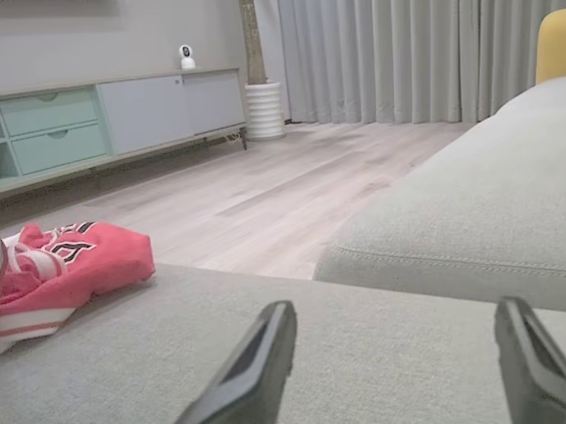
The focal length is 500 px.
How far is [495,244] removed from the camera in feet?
1.624

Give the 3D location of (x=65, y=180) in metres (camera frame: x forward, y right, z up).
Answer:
(2.997, -1.146, 0.155)

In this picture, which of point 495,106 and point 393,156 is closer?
point 393,156

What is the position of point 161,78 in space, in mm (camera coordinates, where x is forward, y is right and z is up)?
(2801, -597, 666)

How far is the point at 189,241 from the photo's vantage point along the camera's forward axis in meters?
1.752

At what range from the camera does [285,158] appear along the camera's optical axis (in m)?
2.971

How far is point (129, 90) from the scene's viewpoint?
2.659 metres

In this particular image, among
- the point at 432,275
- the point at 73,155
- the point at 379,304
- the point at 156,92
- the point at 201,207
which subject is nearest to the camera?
the point at 379,304

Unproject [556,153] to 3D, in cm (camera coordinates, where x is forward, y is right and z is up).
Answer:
(73.6, 43.0, 9.8)

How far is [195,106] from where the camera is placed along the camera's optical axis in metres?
3.029

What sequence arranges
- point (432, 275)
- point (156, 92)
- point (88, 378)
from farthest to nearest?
point (156, 92) → point (432, 275) → point (88, 378)

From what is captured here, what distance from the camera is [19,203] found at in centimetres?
259.6

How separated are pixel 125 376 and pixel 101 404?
2.6 centimetres

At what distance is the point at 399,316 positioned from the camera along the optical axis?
327 millimetres

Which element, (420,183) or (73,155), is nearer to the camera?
(420,183)

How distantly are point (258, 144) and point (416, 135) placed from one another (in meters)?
1.072

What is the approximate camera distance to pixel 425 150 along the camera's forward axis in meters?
2.767

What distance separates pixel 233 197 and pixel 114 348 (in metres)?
1.924

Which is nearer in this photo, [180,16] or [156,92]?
[156,92]

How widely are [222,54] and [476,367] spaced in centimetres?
366.2

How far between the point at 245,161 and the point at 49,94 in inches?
40.31

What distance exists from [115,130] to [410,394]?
100.66 inches

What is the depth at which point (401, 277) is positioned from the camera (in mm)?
528
